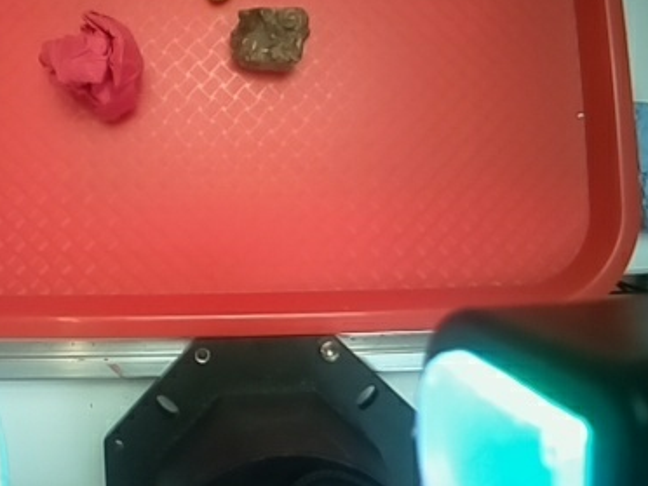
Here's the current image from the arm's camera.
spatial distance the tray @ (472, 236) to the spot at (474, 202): 0.6 in
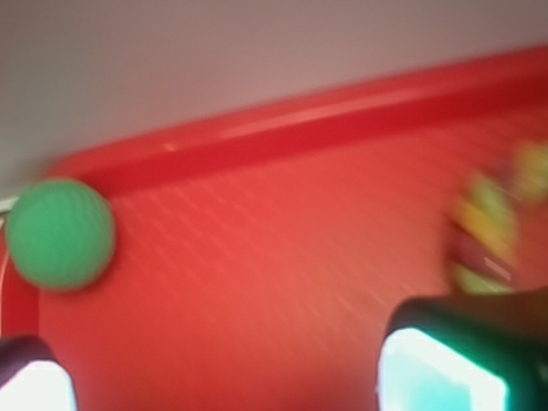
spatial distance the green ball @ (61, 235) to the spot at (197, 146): 2.4 in
